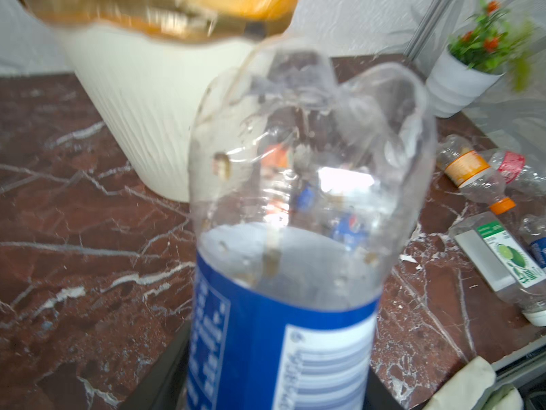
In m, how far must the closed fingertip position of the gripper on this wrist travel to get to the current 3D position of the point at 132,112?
0.228

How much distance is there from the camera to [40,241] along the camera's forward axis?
0.300m

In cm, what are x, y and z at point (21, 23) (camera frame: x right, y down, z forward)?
(-48.9, -33.1, 41.4)

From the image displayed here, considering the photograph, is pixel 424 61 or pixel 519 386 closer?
pixel 519 386

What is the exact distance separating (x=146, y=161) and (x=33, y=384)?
0.257 m

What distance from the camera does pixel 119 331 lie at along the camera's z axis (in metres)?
0.268

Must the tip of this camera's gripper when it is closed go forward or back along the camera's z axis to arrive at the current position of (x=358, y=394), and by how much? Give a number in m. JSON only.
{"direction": "back", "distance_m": 0.036}

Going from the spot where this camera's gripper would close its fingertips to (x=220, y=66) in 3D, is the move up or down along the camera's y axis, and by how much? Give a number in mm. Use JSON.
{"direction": "up", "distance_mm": 163}

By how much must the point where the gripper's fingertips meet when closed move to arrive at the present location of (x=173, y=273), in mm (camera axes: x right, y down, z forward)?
(-133, 39, 216)

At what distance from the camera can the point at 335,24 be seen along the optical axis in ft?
2.086

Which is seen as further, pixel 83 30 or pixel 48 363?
pixel 48 363

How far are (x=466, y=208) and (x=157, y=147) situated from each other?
55.4 centimetres

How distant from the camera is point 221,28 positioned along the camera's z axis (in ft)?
0.545

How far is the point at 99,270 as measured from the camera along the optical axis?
29.6 centimetres

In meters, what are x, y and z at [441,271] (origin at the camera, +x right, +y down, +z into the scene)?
(0.270, 0.100, 0.387)

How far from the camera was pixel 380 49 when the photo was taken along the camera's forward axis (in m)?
0.744

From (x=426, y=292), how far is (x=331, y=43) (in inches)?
25.48

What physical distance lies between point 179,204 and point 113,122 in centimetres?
14.7

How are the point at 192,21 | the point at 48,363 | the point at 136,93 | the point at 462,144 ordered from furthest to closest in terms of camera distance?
the point at 462,144 → the point at 48,363 → the point at 136,93 → the point at 192,21

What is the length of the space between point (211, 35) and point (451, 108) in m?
0.637

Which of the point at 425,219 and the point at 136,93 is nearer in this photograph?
the point at 136,93

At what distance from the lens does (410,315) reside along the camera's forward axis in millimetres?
342

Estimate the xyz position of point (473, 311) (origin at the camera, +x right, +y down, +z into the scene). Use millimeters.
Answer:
(298, 148, 362)

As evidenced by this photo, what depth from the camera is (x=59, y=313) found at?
26.5 centimetres

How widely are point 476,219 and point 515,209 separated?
17.3cm

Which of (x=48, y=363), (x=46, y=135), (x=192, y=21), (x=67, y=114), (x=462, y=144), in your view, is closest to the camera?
(x=192, y=21)

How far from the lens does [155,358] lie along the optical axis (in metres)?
0.262
